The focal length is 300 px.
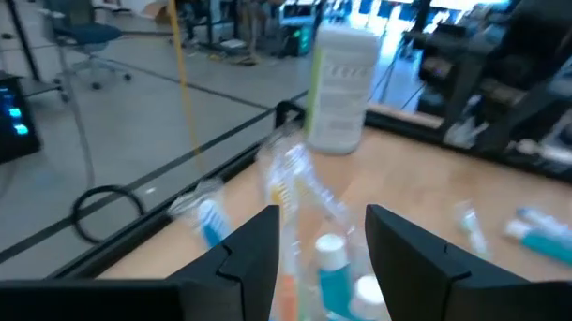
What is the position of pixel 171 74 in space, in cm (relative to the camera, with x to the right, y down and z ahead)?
(-135.0, -101.5, 359.9)

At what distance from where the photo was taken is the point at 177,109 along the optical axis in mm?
2772

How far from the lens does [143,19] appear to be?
569.6 centimetres

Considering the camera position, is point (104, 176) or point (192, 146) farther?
point (192, 146)

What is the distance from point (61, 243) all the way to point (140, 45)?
4.022m

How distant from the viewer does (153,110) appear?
271.0 centimetres

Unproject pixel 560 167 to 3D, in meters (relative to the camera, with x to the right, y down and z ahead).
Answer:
(0.510, 0.012, 0.547)

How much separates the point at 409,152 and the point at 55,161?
7.114ft

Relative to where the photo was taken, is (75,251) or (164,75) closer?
(75,251)

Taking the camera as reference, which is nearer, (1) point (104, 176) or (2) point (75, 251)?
(2) point (75, 251)

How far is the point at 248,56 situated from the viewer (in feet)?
14.552

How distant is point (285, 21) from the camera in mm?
4684

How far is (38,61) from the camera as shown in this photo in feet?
10.434

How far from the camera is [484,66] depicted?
0.285m

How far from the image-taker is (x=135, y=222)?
351 mm

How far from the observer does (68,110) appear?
256.8cm

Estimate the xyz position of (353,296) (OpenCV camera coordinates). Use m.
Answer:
(0.048, 0.096, 0.212)

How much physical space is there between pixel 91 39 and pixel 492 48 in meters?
3.524

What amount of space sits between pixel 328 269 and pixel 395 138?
1.534 ft

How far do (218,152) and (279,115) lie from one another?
157.5cm

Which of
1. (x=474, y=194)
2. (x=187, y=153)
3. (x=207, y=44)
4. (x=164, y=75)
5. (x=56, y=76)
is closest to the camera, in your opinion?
(x=474, y=194)

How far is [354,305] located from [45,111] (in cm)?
310.3

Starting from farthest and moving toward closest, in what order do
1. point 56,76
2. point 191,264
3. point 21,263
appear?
point 56,76 → point 21,263 → point 191,264
